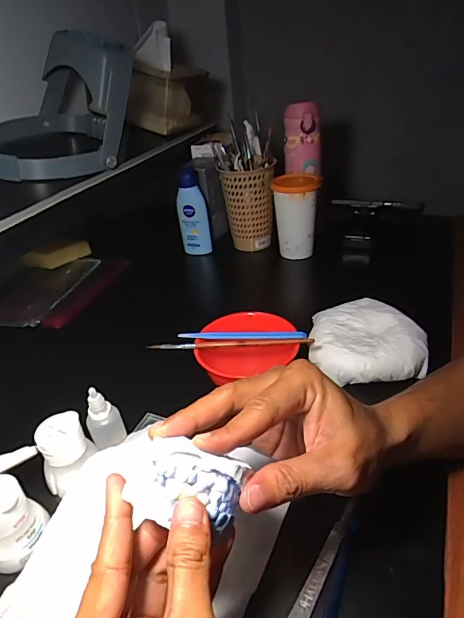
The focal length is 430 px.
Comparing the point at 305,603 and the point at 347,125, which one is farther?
the point at 347,125

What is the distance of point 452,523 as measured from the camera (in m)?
0.324

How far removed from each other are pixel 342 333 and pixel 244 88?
1.034m

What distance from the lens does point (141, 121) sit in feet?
2.571

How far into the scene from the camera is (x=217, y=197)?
0.773 meters

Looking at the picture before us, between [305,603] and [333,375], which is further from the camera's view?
[333,375]

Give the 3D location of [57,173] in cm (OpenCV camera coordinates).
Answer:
(-23.6, -18.4, 57.9)

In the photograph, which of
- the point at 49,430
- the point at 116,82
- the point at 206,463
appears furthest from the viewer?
the point at 116,82

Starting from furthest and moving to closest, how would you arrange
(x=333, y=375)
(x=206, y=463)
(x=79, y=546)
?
(x=333, y=375)
(x=79, y=546)
(x=206, y=463)

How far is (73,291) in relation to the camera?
2.223ft

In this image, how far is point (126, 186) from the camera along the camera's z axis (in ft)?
2.476

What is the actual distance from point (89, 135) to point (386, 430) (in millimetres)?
667

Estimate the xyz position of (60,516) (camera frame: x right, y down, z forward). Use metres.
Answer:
(-0.135, 0.163, 0.338)

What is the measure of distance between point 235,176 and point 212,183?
0.081 metres

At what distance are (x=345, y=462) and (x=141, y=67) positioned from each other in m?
0.799

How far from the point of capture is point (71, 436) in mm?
368

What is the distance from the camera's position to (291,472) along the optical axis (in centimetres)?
24.6

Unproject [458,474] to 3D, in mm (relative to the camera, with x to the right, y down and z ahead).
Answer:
(186, 136, 351)

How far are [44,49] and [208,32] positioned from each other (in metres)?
0.611

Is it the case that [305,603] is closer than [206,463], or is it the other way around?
[206,463]

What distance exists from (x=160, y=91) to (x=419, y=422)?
68.9cm

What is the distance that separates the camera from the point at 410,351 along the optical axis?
1.450 ft

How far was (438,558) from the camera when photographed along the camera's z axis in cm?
30.8
